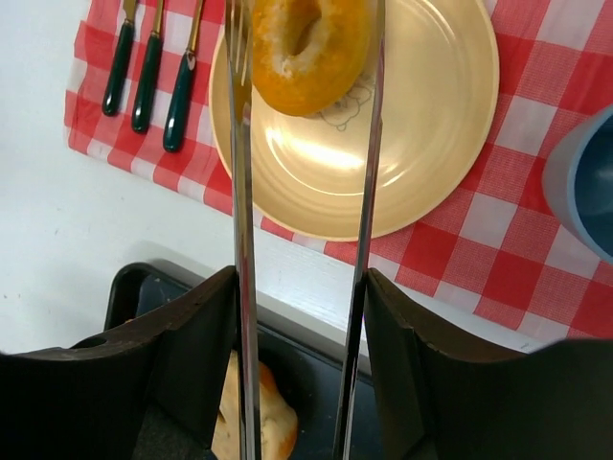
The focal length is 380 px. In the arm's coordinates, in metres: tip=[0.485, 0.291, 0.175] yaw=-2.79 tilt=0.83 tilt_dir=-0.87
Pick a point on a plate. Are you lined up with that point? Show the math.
Plate: at (442, 52)
Going straight down, the gripper lands at: (373, 235)
Gap right in the image ≈ 0.044 m
Gap up in the image ≈ 0.122 m
Image right, in the arm's axes = (cos(yaw), sin(yaw)) = (cos(-2.79), sin(-2.79)) = (-0.939, -0.344)
Image up, in the arm's axes = (-sin(yaw), cos(yaw)) = (0.344, -0.939)
Move = gap right × image right + gap up × image up = 0.044 × (-0.939, -0.344) + 0.122 × (0.344, -0.939) = (0.001, -0.130) m
New position = tip + move = (0.485, 0.291) + (0.001, -0.130) = (0.486, 0.161) m
Distance to move = √(0.001² + (-0.130)²) = 0.130 m
Lined up (within 0.02 m)? 0.130 ≥ 0.02, so no
